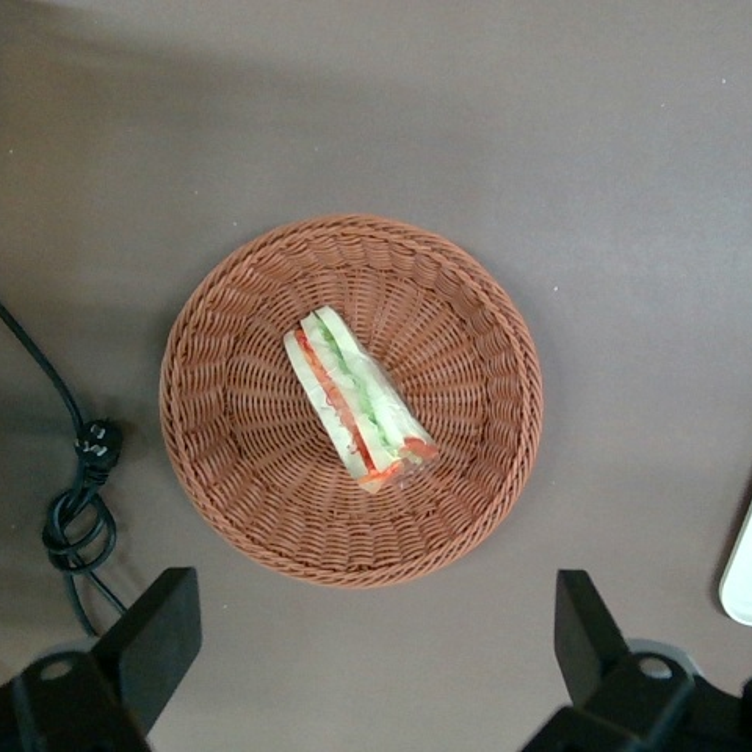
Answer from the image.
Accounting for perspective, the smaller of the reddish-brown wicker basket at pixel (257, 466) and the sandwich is the sandwich.
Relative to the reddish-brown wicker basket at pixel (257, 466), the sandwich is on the right in the image.
